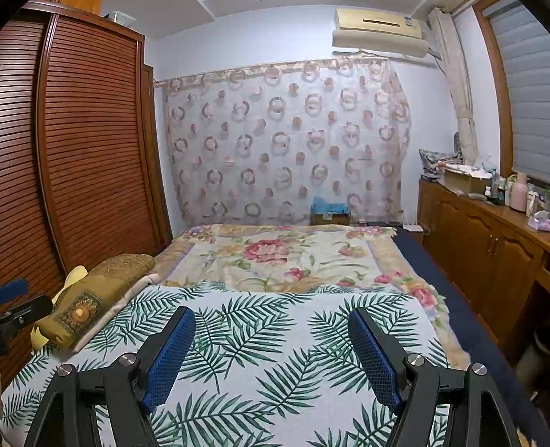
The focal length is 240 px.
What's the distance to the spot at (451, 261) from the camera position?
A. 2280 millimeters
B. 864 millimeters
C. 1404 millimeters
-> C. 1404 millimeters
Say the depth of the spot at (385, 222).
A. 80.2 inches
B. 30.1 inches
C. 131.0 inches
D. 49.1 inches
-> A. 80.2 inches
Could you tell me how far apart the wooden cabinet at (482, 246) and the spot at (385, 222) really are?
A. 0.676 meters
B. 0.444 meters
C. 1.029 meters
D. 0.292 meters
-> C. 1.029 meters
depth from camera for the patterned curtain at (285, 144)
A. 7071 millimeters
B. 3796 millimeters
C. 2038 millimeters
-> C. 2038 millimeters
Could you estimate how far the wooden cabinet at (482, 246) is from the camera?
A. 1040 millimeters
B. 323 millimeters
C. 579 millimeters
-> A. 1040 millimeters
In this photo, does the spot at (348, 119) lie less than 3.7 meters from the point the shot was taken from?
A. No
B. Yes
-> B. Yes
